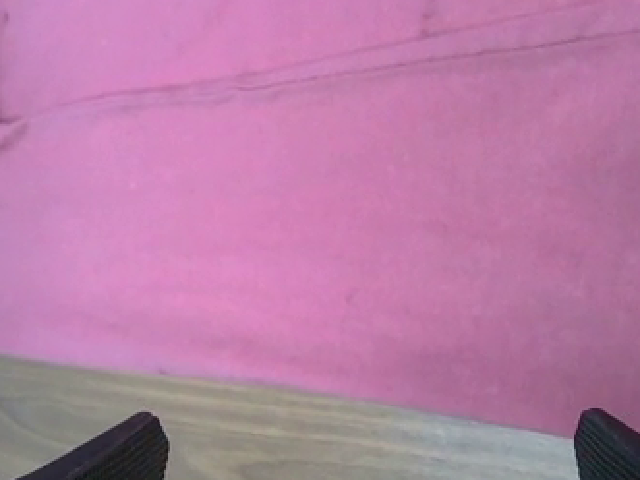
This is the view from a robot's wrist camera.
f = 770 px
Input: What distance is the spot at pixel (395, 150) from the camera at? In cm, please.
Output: 26.4 cm from the camera.
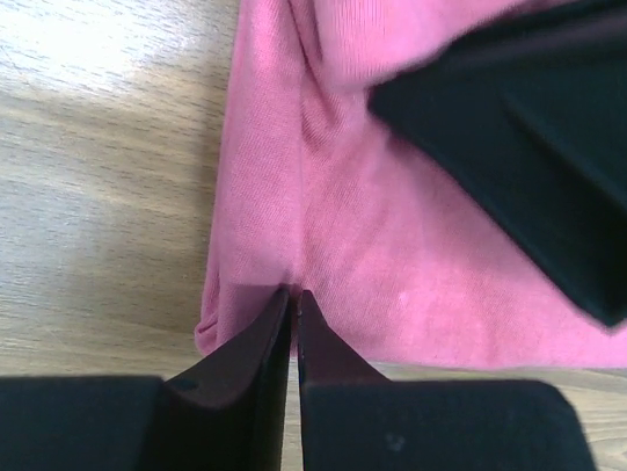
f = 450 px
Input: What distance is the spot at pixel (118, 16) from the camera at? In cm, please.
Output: 11.8 cm from the camera.
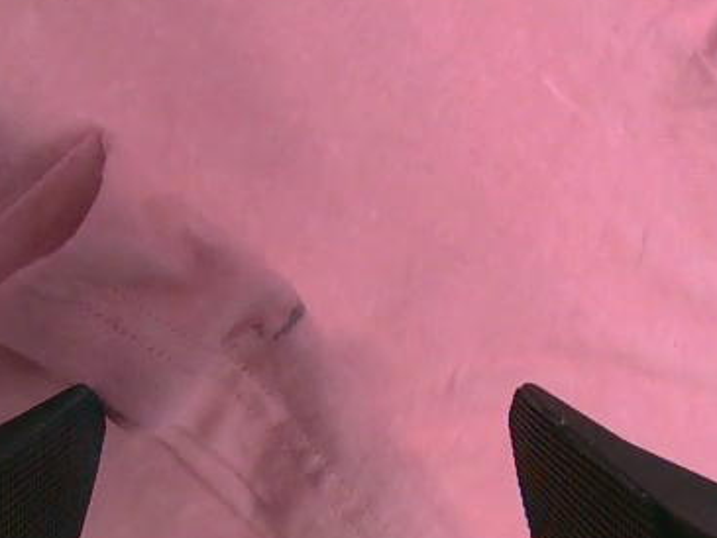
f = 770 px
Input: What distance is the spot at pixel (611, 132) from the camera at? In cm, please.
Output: 25.6 cm from the camera.
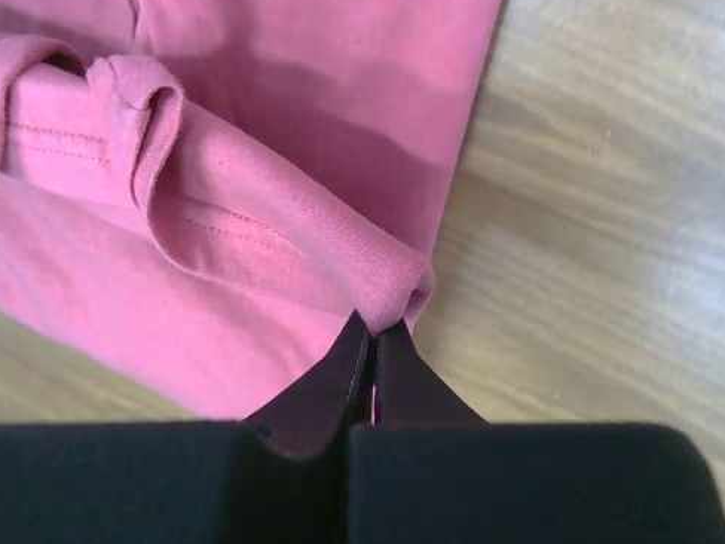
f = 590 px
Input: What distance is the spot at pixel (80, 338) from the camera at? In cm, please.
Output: 25.0 cm from the camera.
